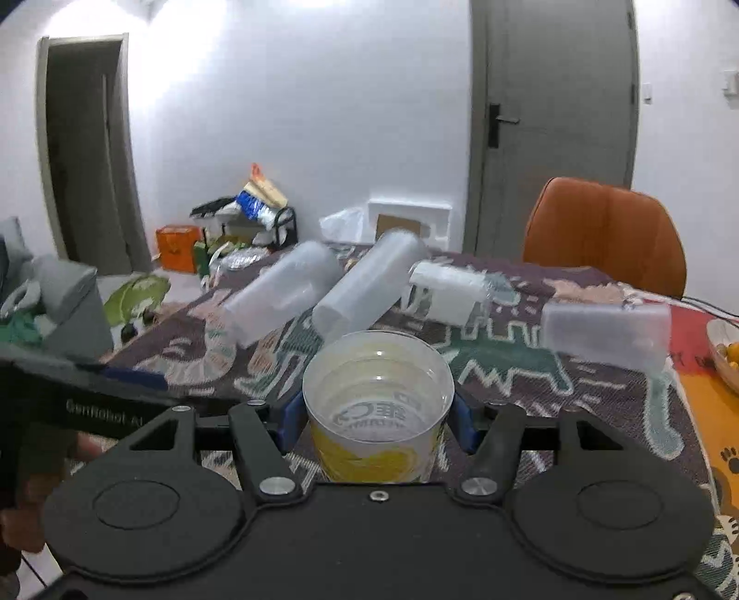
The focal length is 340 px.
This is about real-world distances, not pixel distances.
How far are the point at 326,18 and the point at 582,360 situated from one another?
1.994 metres

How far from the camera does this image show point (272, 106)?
170.5 centimetres

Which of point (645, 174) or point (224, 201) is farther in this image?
point (224, 201)

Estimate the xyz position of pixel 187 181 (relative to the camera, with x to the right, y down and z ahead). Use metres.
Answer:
(-1.384, -0.897, 2.103)

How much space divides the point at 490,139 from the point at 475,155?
11.6 cm

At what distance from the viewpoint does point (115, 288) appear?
2.184 metres

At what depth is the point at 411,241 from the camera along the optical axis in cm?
44.8

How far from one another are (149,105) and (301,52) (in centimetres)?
139.4

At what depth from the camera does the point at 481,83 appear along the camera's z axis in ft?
4.471

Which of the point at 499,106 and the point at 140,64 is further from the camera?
the point at 140,64

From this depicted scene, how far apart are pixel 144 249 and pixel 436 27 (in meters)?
2.553

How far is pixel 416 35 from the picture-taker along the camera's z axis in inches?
52.14

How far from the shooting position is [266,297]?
36.4 centimetres

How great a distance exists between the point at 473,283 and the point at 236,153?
206.3 cm

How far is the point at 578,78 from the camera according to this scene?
1187 mm

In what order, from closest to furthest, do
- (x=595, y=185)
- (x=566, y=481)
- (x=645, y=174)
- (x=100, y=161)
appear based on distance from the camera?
(x=566, y=481)
(x=595, y=185)
(x=645, y=174)
(x=100, y=161)

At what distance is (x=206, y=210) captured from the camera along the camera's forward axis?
6.232 feet

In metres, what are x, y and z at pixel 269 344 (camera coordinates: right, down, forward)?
(-0.124, 0.044, 0.374)

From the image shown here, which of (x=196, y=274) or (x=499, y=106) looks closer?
(x=499, y=106)

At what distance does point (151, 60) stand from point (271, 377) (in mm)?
2877

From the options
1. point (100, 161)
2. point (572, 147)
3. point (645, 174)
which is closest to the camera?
point (645, 174)

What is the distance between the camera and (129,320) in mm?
1829

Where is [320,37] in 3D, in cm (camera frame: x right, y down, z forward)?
(-31.5, -146.1, 143.6)
